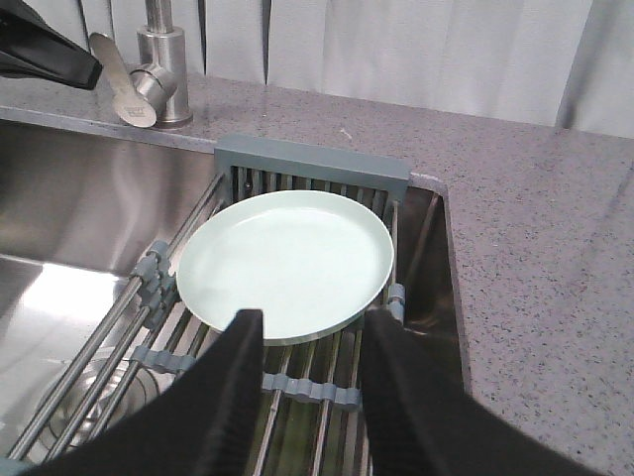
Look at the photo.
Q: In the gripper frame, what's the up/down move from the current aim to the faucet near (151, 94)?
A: Up by 0.017 metres
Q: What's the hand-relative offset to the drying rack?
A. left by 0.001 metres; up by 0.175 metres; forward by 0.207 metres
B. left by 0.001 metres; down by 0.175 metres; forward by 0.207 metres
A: B. left by 0.001 metres; down by 0.175 metres; forward by 0.207 metres
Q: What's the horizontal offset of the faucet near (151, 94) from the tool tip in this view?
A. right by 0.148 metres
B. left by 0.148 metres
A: B. left by 0.148 metres
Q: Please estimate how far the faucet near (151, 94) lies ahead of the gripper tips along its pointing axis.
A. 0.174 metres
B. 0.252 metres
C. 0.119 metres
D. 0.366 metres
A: D. 0.366 metres
